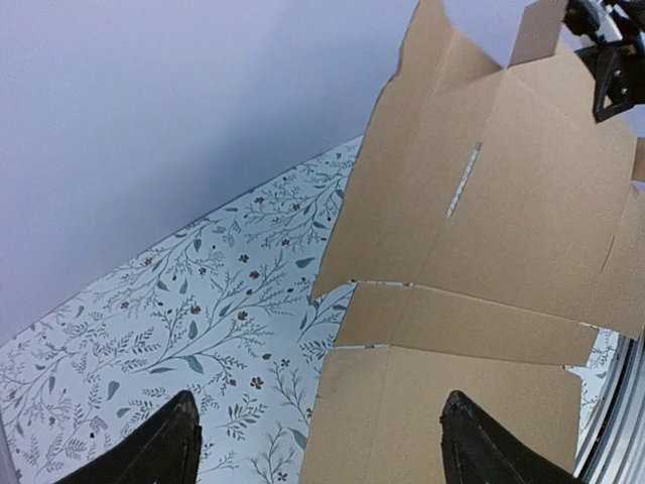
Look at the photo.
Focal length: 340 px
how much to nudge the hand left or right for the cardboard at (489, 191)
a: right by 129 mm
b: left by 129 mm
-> a
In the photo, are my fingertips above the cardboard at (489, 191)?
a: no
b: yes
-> a
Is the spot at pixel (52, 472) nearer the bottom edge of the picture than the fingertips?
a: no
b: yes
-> b
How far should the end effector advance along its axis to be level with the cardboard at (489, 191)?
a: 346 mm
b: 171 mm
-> b
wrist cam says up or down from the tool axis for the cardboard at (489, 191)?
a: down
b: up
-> b
